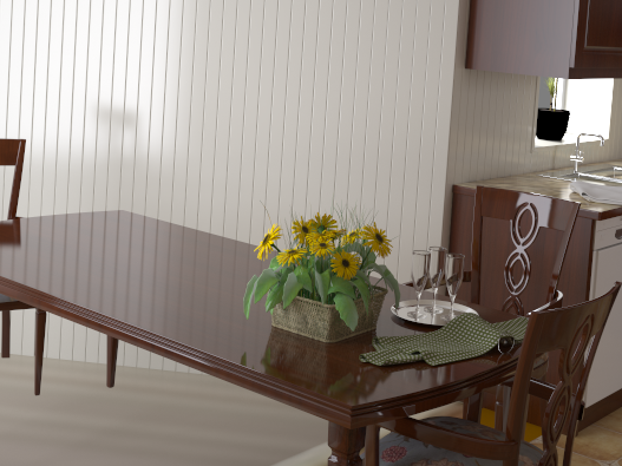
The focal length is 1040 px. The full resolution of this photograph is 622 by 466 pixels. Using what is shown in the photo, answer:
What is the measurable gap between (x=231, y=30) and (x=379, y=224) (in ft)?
3.05

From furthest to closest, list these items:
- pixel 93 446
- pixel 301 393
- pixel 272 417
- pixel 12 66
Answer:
pixel 12 66 → pixel 272 417 → pixel 93 446 → pixel 301 393

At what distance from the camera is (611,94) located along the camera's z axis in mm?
4861

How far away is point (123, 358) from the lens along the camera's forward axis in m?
4.27

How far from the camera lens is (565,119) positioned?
465 centimetres

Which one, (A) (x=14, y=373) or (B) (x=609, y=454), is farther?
(A) (x=14, y=373)

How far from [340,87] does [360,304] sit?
181cm

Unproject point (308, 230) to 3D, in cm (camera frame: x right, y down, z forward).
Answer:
(0, -1, 229)

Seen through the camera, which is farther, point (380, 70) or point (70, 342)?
point (70, 342)

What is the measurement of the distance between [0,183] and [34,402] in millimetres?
899

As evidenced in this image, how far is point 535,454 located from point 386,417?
41 cm

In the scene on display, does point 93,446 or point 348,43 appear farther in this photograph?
point 348,43

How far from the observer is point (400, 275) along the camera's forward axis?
402cm

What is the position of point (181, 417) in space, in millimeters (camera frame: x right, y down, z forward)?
(-448, 631, 3801)

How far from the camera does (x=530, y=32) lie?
3679 millimetres

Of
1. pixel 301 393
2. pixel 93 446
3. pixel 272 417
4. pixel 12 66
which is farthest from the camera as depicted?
pixel 12 66

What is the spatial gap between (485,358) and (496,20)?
6.36 feet

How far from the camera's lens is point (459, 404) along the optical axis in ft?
13.3

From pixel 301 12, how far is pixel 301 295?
6.06 feet

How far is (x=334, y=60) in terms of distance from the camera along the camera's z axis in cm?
390

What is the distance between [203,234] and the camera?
3.14m

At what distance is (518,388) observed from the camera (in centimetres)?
190

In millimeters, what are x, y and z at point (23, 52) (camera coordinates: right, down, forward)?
(-1125, -706, 4091)
